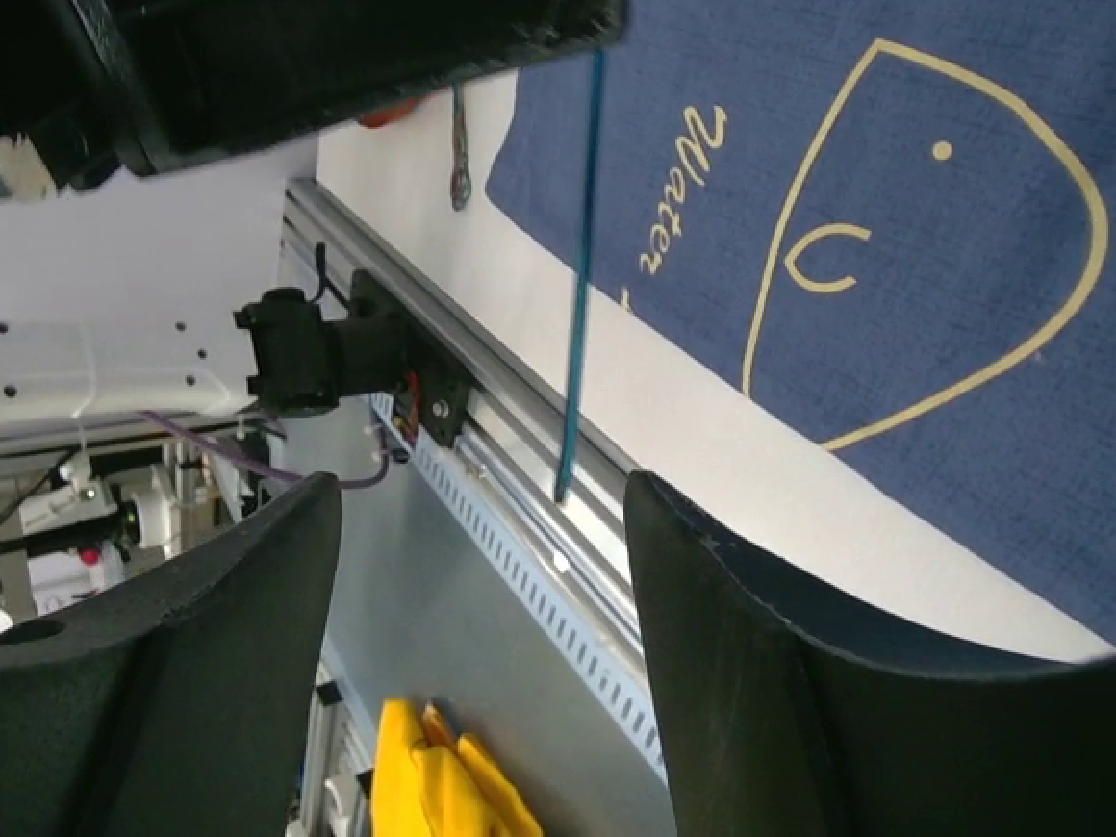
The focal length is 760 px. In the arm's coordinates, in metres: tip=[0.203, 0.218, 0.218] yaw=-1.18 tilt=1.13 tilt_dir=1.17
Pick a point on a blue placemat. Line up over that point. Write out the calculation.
Blue placemat: at (857, 158)
Going straight down, the gripper lands at: (967, 387)
Gap right in the image ≈ -0.047 m
Gap up in the image ≈ 0.082 m
Image right, in the arm's axes = (cos(yaw), sin(yaw)) = (cos(-1.18), sin(-1.18)) = (0.381, -0.925)
Image up, in the arm's axes = (-sin(yaw), cos(yaw)) = (0.925, 0.381)
Move = gap right × image right + gap up × image up = -0.047 × (0.381, -0.925) + 0.082 × (0.925, 0.381) = (0.058, 0.075) m
Target = tip + move = (0.203, 0.218) + (0.058, 0.075) = (0.261, 0.293) m
Distance to move = √(0.058² + 0.075²) = 0.095 m
Lined up before moving (within 0.02 m)? 0.095 ≥ 0.02, so no
